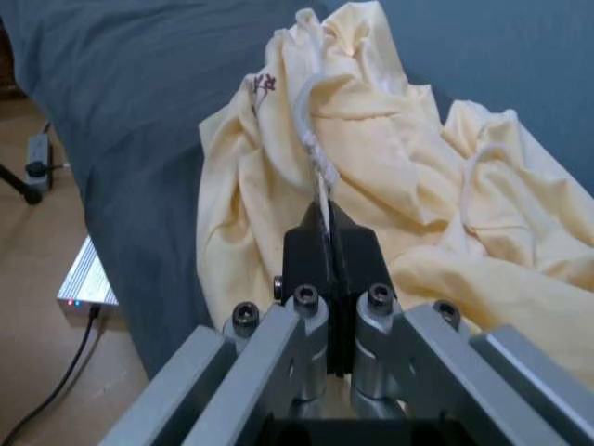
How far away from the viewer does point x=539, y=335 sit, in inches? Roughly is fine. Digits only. 7
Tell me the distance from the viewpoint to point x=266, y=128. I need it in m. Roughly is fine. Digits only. 0.24
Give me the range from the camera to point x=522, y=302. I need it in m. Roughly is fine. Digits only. 0.18
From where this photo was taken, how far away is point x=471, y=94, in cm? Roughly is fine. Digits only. 56
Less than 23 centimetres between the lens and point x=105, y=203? No.
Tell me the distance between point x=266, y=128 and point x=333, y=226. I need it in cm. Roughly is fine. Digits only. 14
